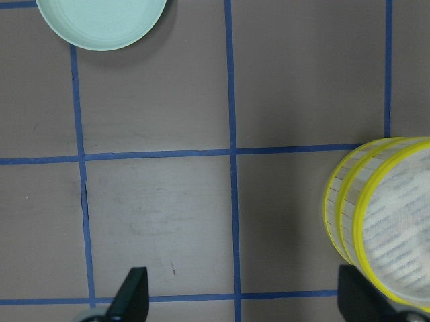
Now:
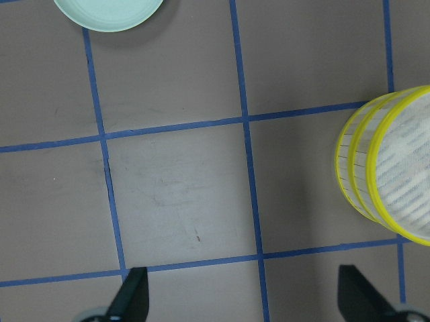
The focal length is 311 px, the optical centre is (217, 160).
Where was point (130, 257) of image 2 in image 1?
[100, 286]
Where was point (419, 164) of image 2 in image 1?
[410, 219]
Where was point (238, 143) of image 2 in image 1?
[223, 176]
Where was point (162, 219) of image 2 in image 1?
[138, 248]
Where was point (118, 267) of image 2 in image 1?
[87, 296]
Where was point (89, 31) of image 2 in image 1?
[77, 48]
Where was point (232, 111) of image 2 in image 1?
[219, 142]
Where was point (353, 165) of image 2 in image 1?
[341, 213]
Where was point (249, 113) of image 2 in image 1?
[237, 146]
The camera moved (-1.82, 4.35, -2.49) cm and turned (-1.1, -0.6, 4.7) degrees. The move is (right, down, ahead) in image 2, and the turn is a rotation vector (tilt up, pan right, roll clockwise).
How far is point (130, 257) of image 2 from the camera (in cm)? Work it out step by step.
In image 1: (100, 286)
Lens distortion: small
With the camera's turn undone = (100, 286) rotated by (1.1, 0.6, -4.7) degrees = (115, 288)
Disparity in y = 288 - 257 = 31 px
Pixels from centre = 288 - 160 = 128 px
Depth = (focal length * move down - pixels from centre * move ahead) / disparity = (311 * 4.35 - 128 * (-2.49)) / 31 = (1352.85 - (-318.72)) / 31 = 1671.57 / 31 = 53.9 cm
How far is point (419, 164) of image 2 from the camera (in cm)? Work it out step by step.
In image 1: (410, 219)
Lens distortion: small
With the camera's turn undone = (410, 219) rotated by (1.1, 0.6, -4.7) degrees = (418, 197)
Disparity in y = 197 - 164 = 33 px
Pixels from centre = 197 - 160 = 37 px
Depth = (focal length * move down - pixels from centre * move ahead) / disparity = (311 * 4.35 - 37 * (-2.49)) / 33 = (1352.85 - (-92.13)) / 33 = 1444.98 / 33 = 43.8 cm
